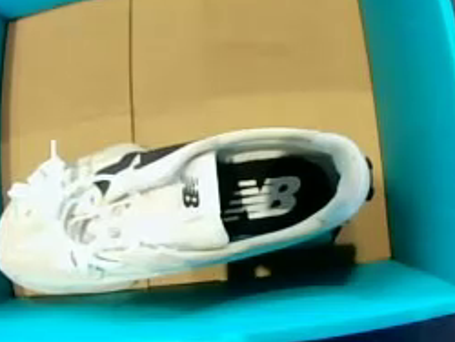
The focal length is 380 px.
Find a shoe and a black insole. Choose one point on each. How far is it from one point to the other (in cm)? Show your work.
Shoe: at (108, 221), depth ≈ 21.8 cm
Black insole: at (270, 195), depth ≈ 26.7 cm
Difference across the image ≈ 10.0 cm
Depth difference = 26.7 - 21.8 = 4.9 cm
Distance = √(difference across the image² + depth difference²) = √(10.0² + 4.9²) = 11.1 cm
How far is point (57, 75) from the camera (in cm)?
29.2
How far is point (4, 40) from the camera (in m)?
0.282
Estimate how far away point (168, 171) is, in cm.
21.2
